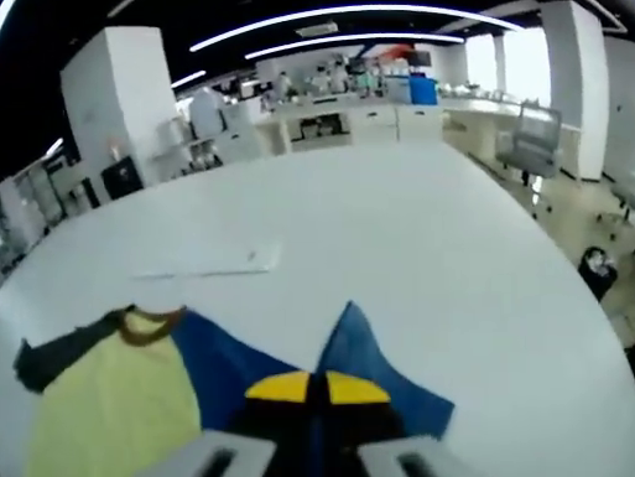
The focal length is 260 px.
Input: Distance from the spot at pixel <285, 389> to the spot at pixel <397, 185>? Measure in feet.
Output: Estimated: 1.7 feet.
Input: Tell me if the spot at pixel <285, 389> is nearer to the camera than 0.1 feet. True or false?
Output: false
Input: What's the depth of the spot at pixel <293, 304> in this frame? Measure in feet.
Output: Somewhere near 1.0 feet.
Input: If I'm looking through this camera, how far away is the spot at pixel <519, 134>? Measure in feet.
Output: It's 5.4 feet away.
Input: Roughly how far is the spot at pixel <519, 131> from the spot at pixel <124, 170> in the actual scene? Measure in feet.
Output: I get 12.5 feet.
